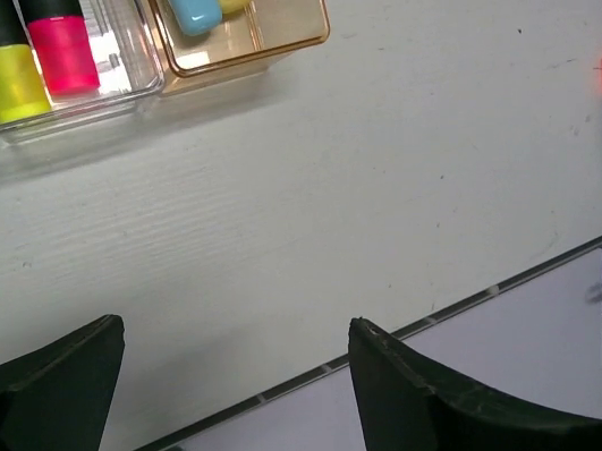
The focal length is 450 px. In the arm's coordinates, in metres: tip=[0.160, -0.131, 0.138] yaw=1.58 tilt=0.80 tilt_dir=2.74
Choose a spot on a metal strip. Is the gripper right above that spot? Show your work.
Metal strip: pixel (271, 394)
Where the gripper would land: (161, 271)
Gap right in the image ≈ 0.074 m
Gap up in the image ≈ -0.093 m
Image right, in the arm's axes = (cos(yaw), sin(yaw)) = (cos(1.58), sin(1.58)) = (-0.009, 1.000)
Image up, in the arm's axes = (-sin(yaw), cos(yaw)) = (-1.000, -0.009)
Move = gap right × image right + gap up × image up = 0.074 × (-0.009, 1.000) + (-0.093) × (-1.000, -0.009) = (0.092, 0.075) m
New position = tip + move = (0.160, -0.131) + (0.092, 0.075) = (0.252, -0.056) m
Length of the move = √(0.092² + 0.075²) = 0.119 m
Lined up (within 0.02 m)? 0.119 ≥ 0.02, so no
